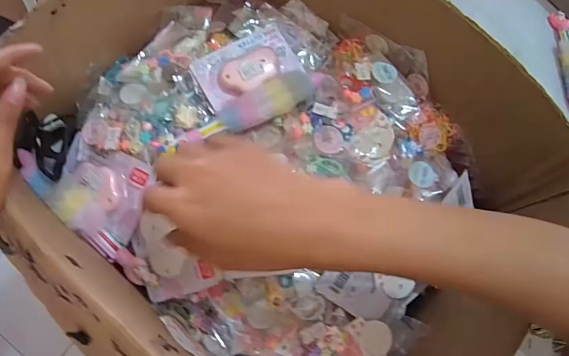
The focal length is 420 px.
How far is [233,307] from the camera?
34.0 centimetres

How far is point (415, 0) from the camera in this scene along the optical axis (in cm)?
31.6

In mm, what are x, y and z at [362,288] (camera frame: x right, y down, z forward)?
(67, 89, 337)

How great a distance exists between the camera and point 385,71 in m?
0.370

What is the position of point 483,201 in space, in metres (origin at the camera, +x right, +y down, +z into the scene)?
(0.213, 0.019, 0.408)

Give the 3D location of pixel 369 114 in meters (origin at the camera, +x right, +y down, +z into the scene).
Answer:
(0.076, -0.055, 0.359)

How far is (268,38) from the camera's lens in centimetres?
37.8

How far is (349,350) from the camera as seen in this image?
0.328 meters

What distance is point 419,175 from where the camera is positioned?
0.353 metres

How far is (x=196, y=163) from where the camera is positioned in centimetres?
22.3

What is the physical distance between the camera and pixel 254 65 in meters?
0.360

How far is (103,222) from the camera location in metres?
0.318
